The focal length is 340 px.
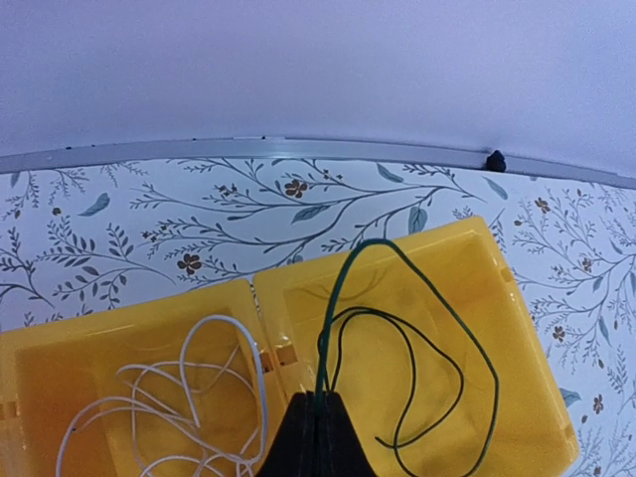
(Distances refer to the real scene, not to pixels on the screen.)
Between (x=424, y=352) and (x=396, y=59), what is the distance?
203mm

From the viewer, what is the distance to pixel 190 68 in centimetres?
21.0

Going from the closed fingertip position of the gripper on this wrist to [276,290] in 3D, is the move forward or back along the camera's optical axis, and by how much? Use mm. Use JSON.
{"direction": "forward", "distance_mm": 35}

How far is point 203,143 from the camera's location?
27.0 centimetres

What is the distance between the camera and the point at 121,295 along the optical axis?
0.192 meters

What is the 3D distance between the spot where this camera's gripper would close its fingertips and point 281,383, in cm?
2.3

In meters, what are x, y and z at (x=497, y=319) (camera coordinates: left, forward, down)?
(-0.092, 0.150, 0.043)

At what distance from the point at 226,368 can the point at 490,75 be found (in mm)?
286

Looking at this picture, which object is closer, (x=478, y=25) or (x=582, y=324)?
(x=478, y=25)

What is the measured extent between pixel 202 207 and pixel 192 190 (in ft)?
0.055

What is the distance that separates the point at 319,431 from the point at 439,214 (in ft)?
0.708

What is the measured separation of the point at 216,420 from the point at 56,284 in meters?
0.144

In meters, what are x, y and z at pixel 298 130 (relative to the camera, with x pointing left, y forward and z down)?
(0.014, 0.283, -0.089)

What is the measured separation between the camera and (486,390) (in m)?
0.164

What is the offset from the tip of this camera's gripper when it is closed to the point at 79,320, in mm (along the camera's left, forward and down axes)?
(94, 17, -17)

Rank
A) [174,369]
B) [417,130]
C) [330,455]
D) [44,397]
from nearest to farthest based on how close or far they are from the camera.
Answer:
1. [330,455]
2. [44,397]
3. [174,369]
4. [417,130]

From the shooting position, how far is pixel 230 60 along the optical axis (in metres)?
0.209

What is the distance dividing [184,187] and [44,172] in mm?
138

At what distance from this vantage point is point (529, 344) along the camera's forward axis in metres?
0.133

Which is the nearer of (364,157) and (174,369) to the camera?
(174,369)

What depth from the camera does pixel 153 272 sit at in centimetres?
20.3

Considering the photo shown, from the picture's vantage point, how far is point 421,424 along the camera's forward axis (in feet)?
0.584

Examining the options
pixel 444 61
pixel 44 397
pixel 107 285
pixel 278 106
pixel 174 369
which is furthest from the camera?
pixel 278 106

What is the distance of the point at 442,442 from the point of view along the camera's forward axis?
0.174 metres

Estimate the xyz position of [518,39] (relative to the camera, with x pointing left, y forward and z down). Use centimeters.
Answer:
(-15.4, 19.5, -14.7)

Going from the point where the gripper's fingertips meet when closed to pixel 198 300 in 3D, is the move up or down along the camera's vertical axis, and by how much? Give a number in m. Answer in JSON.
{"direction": "up", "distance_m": 0.026}
